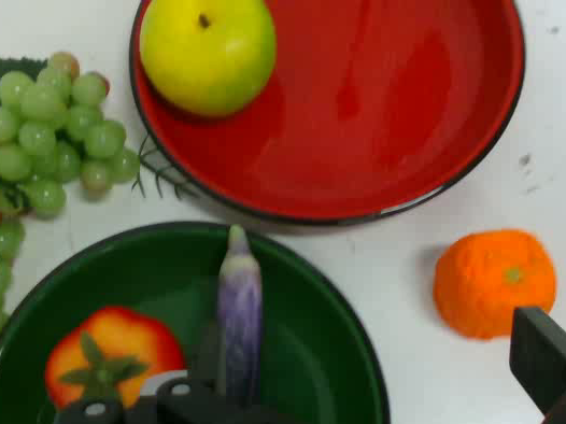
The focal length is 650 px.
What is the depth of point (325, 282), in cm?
35.6
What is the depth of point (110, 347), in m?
0.328
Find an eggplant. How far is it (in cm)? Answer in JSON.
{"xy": [240, 312], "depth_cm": 34.1}
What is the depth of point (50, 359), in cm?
33.4
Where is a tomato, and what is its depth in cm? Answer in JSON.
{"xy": [111, 349], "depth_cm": 32.7}
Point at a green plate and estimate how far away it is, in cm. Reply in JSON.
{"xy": [336, 356], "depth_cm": 36.2}
